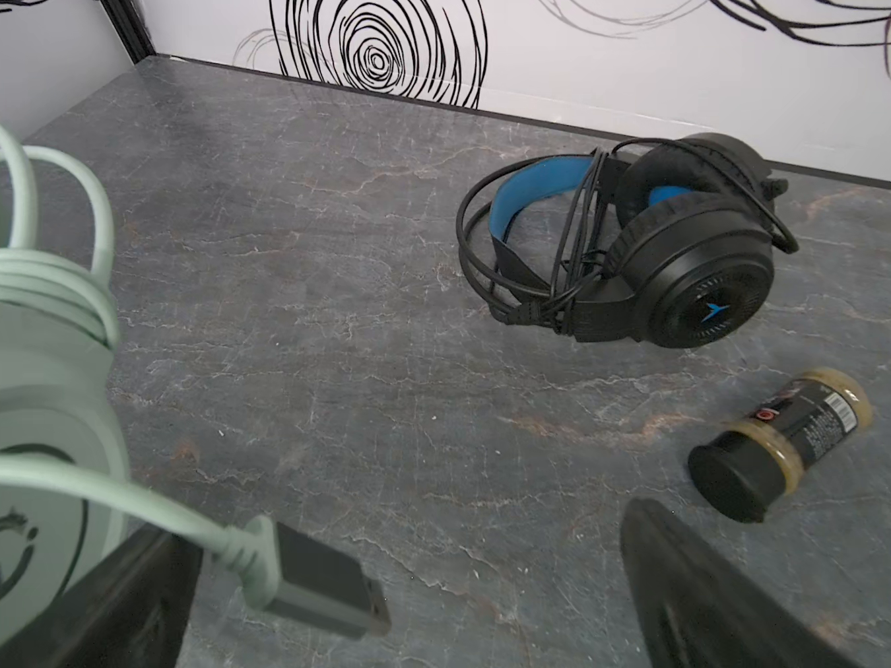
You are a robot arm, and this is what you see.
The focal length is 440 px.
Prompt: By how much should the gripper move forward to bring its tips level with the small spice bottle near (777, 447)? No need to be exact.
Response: 11 centimeters.

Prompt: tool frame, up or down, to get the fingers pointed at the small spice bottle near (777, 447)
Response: Down.

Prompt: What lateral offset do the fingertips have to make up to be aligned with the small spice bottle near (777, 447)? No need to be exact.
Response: Right: 20 centimeters.

